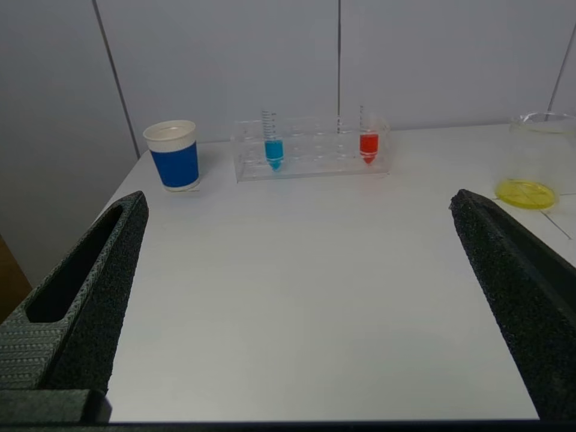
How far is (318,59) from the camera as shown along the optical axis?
68.5cm

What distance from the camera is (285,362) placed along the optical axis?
34.2 centimetres

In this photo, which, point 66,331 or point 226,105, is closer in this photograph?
point 66,331

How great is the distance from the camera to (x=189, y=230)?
0.517 meters

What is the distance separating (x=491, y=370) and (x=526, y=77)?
23.73 inches

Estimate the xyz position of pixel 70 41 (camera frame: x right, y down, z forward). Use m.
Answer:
(-0.386, -0.309, 0.664)

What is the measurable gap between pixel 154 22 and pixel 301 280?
51.7cm

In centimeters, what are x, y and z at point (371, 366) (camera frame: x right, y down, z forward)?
(7.1, 12.8, 33.3)

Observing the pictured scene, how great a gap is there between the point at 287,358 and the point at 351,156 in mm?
379

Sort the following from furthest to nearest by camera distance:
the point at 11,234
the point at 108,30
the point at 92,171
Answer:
the point at 11,234
the point at 92,171
the point at 108,30

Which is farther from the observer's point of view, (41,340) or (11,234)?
(11,234)

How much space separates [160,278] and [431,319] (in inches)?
11.54

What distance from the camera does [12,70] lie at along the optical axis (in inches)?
27.37

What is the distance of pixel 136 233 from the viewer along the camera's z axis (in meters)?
0.109

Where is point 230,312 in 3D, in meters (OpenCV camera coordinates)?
(-0.059, 0.098, 0.392)

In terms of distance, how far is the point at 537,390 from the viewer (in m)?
0.082

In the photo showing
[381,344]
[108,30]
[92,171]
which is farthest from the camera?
[92,171]

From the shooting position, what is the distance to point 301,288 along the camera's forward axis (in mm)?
416

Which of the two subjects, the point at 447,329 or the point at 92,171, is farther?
the point at 92,171

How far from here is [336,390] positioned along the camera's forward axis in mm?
316

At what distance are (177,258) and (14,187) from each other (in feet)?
2.100

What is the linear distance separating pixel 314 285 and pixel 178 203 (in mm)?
271

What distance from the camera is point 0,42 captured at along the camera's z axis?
26.21 inches
